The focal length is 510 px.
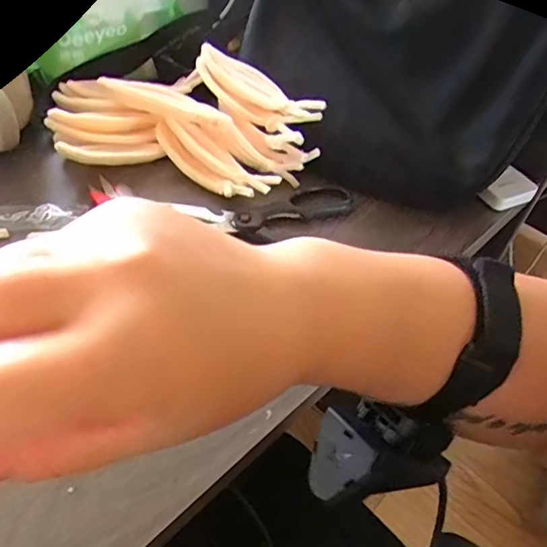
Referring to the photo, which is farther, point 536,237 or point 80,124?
point 536,237

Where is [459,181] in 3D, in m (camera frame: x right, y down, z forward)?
(0.184, -0.091, 0.502)

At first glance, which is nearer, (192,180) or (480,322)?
(480,322)

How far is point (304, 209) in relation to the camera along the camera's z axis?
1.540ft

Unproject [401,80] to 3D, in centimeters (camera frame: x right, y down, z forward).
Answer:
(13.6, -20.6, 54.0)

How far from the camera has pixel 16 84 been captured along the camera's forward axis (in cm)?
49.3

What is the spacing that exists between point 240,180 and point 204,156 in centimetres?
4.7

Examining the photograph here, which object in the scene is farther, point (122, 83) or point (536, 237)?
point (536, 237)

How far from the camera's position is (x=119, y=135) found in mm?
492

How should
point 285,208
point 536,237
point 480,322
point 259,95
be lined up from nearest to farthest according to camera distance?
point 480,322
point 285,208
point 259,95
point 536,237

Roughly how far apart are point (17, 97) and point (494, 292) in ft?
1.559

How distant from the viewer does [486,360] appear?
221 mm

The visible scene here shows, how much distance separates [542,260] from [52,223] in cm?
168.9

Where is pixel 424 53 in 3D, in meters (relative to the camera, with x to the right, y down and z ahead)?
(0.148, -0.216, 0.498)

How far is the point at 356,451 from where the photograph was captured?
22.3 centimetres

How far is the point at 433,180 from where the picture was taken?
0.526m

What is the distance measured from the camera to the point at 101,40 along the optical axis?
1.778 ft

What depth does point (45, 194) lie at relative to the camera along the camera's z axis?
493 millimetres

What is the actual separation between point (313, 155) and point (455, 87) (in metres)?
0.146

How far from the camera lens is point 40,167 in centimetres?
50.7

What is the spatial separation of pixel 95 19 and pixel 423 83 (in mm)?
346

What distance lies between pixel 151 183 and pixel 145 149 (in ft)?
0.117

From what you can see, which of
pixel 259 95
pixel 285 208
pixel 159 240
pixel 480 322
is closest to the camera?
pixel 159 240
